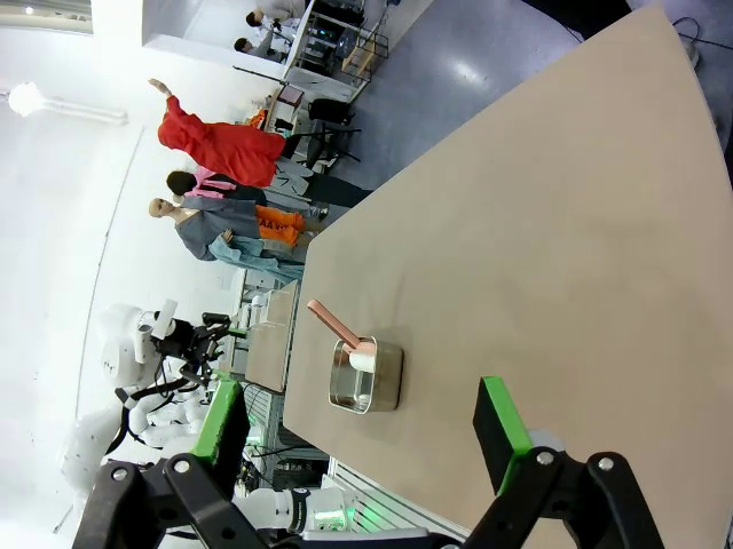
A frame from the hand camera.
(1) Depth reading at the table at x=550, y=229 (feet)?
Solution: 1.4 ft
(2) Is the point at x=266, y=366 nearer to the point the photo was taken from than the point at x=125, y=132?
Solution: yep
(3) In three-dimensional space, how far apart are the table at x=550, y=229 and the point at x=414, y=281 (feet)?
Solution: 0.9 ft
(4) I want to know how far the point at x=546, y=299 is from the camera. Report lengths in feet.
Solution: 1.4 ft
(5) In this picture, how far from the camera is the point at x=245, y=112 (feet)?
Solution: 14.4 ft
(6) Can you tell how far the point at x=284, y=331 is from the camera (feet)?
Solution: 7.1 ft
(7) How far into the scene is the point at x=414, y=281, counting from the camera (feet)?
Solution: 2.2 ft
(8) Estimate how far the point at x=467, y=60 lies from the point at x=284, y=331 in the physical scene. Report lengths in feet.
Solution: 6.4 ft
